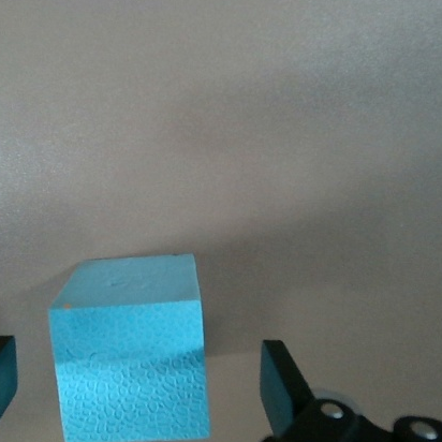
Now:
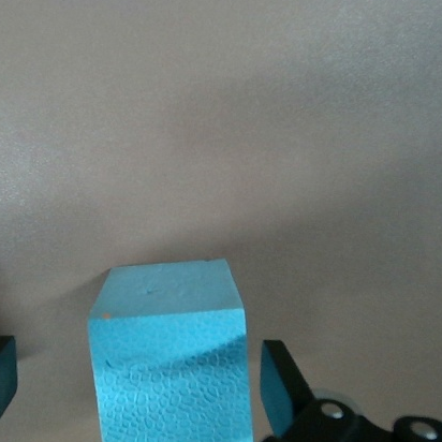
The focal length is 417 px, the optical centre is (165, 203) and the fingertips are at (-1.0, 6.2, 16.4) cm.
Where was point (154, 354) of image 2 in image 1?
[113, 344]
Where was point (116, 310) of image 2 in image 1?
[78, 301]
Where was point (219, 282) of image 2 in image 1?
[182, 275]
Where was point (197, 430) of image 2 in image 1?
[156, 419]
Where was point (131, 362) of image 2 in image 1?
[91, 351]
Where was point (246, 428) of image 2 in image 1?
[202, 417]
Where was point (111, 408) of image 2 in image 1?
[71, 396]
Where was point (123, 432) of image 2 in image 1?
[84, 421]
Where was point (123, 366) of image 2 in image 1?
[84, 355]
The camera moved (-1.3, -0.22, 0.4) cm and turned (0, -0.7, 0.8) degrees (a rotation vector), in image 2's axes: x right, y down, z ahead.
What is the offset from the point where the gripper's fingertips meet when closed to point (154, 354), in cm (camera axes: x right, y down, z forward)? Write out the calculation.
In image 1: (113, 344)
Lens distortion: small
With the camera's turn undone = (113, 344) rotated by (0, 0.7, -0.8) degrees = (120, 344)
Shift in x = 120 − 154 = -34 px
Pixels from centre = 120 − 165 = -45 px
Depth = (focal length × move right − pixels from centre × move ahead) ÷ shift = (417 × (-1.3) − (-45) × 0.4) ÷ (-34) = (-542.1 − (-18)) ÷ (-34) = -524.1 ÷ (-34) = 15.4 cm
Right of the camera = (x − centre x) × depth ÷ focal length = (154 − 165) × 15.4 ÷ 417 = -0.4 cm
Down from the camera = (y − centre y) × depth ÷ focal length = (354 − 203) × 15.4 ÷ 417 = 5.6 cm
From the fingertips = (right, down, depth) − fingertips = (-0.4, 5.6, 15.4) − (-1.0, 6.2, 16.4) = (0.6, -0.6, -1.0) cm
Between the fingers? yes
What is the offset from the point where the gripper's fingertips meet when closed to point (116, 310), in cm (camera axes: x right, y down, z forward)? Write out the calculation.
In image 1: (78, 301)
Lens distortion: small
With the camera's turn undone = (78, 301) rotated by (0, 0.7, -0.8) degrees = (85, 302)
Shift in x = 85 − 116 = -31 px
Pixels from centre = 85 − 165 = -80 px
Depth = (focal length × move right − pixels from centre × move ahead) ÷ shift = (417 × (-1.3) − (-80) × 0.4) ÷ (-31) = (-542.1 − (-32)) ÷ (-31) = -510.1 ÷ (-31) = 16.5 cm
Right of the camera = (x − centre x) × depth ÷ focal length = (116 − 165) × 16.5 ÷ 417 = -1.9 cm
Down from the camera = (y − centre y) × depth ÷ focal length = (310 − 203) × 16.5 ÷ 417 = 4.2 cm
From the fingertips = (right, down, depth) − fingertips = (-1.9, 4.2, 16.5) − (-1.0, 6.2, 16.4) = (-0.9, -2.0, 0.1) cm
Between the fingers? no
